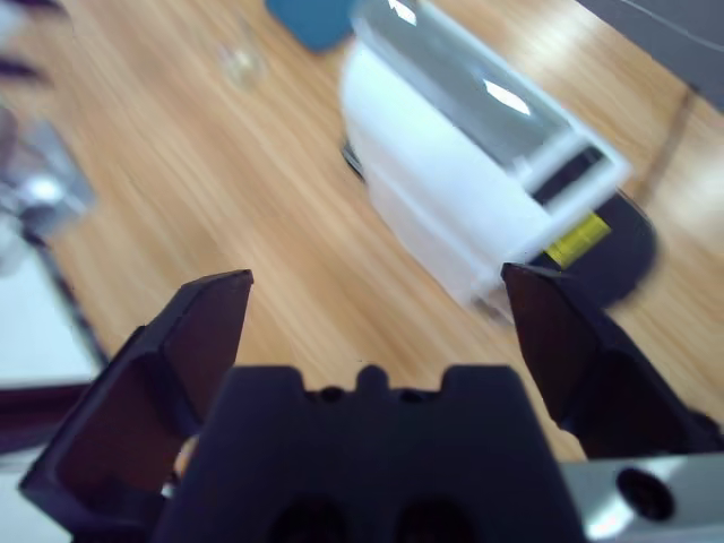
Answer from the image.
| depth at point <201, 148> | 0.478 metres |
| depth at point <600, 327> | 0.080 metres |
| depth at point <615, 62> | 0.439 metres |
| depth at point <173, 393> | 0.081 metres |
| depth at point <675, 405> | 0.063 metres |
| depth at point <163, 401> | 0.081 metres |
